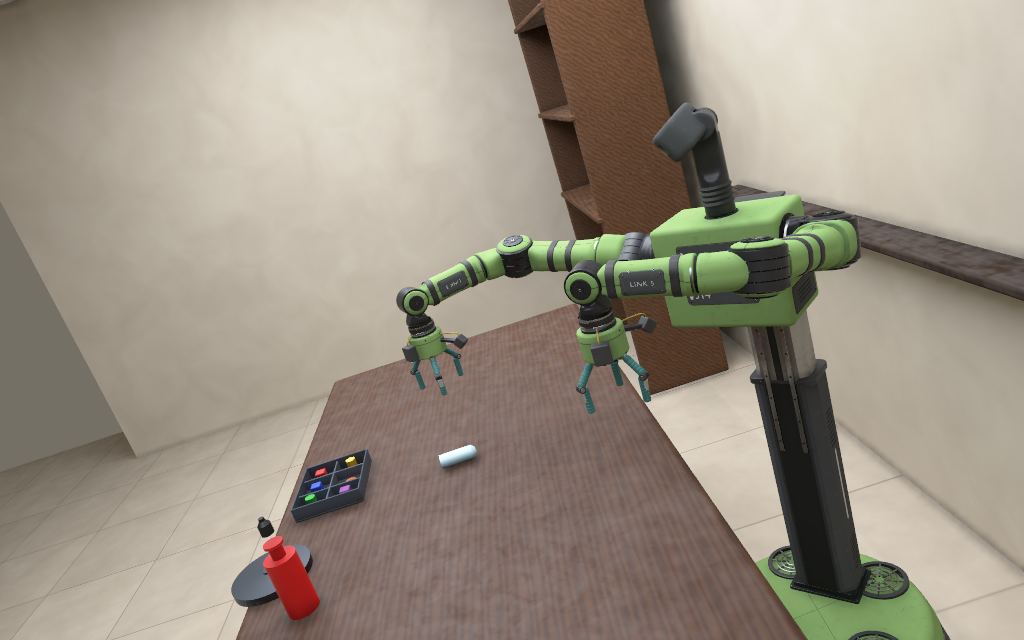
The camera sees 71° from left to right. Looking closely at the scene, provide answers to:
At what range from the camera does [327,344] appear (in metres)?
5.181

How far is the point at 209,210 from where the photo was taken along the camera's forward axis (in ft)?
15.871

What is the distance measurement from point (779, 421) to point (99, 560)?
148.71 inches

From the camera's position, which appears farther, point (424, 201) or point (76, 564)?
point (424, 201)

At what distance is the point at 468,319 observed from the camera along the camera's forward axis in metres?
5.228

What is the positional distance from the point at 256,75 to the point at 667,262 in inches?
166.75

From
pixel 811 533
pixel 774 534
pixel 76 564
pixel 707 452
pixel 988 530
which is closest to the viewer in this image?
pixel 811 533

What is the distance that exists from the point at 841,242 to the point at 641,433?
667mm

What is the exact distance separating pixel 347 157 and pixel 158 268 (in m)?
1.513

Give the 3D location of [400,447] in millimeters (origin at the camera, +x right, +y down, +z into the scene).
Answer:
(-317, 363, 2039)

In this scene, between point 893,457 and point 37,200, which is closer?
point 893,457

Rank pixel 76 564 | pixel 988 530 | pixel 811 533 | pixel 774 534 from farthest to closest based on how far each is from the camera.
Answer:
pixel 76 564
pixel 774 534
pixel 988 530
pixel 811 533

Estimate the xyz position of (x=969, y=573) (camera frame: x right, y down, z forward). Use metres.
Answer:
(1.337, 0.741, 2.096)

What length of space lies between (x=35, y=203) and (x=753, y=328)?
15.929 feet

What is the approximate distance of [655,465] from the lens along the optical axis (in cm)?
155.8

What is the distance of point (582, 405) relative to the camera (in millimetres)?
1936

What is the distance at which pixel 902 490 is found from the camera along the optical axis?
8.224 ft

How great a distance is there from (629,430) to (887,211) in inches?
43.22

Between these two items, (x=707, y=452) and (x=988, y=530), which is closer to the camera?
(x=988, y=530)

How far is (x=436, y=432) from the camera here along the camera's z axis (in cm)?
205.9

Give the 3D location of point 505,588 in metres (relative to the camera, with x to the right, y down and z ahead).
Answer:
(-0.012, 0.498, 1.329)

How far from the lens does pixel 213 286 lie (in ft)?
16.354

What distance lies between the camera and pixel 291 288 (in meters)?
5.040
